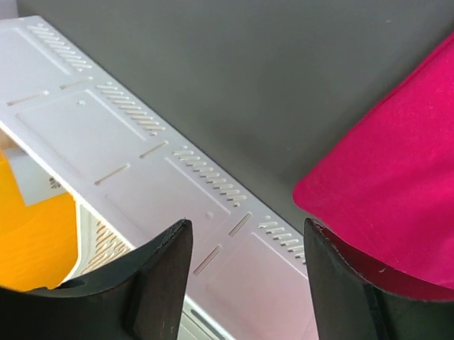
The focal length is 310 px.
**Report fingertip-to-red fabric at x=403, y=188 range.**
about 0.083 meters

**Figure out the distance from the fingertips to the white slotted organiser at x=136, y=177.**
about 0.090 meters

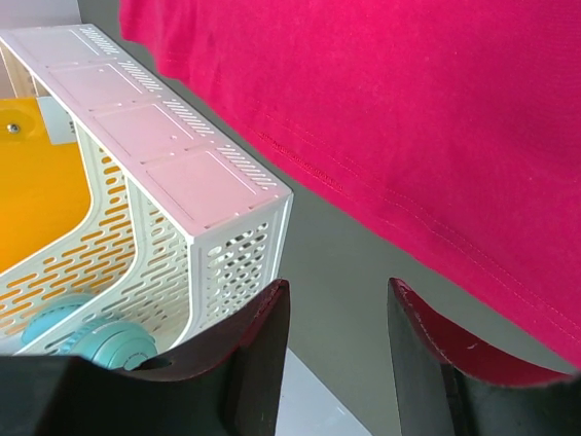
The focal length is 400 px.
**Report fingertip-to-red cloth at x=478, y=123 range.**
about 0.105 meters

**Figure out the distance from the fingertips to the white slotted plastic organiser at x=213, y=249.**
about 0.156 meters

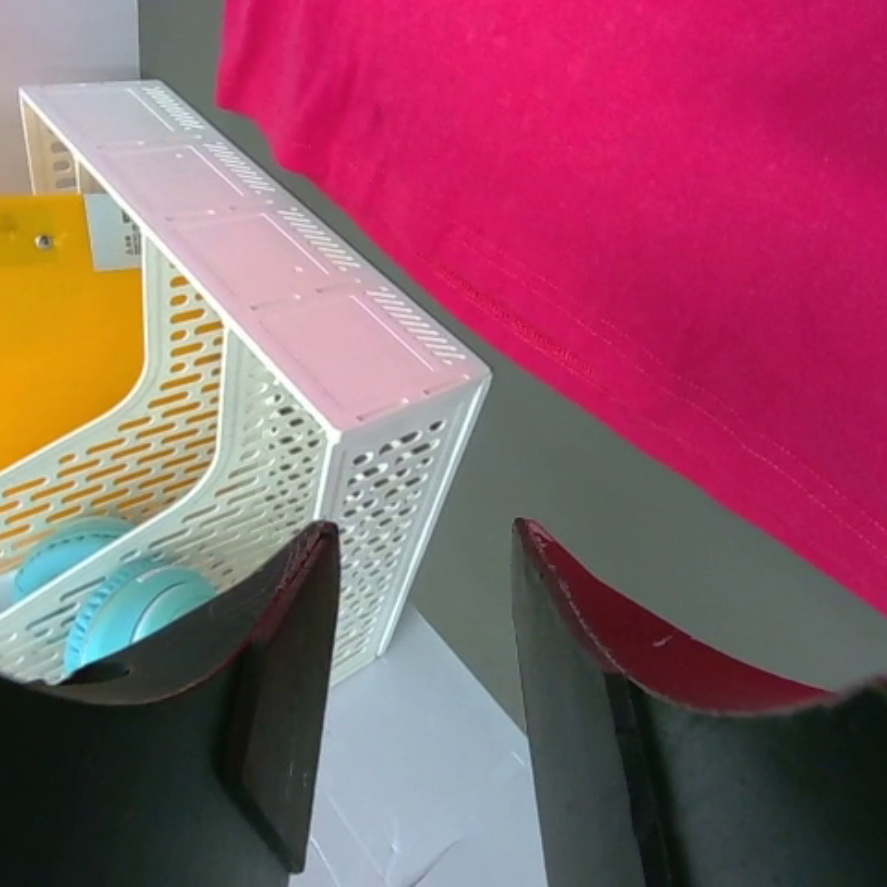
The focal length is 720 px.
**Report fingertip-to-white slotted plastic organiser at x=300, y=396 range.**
about 0.155 meters

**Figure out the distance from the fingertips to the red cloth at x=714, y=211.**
about 0.153 meters

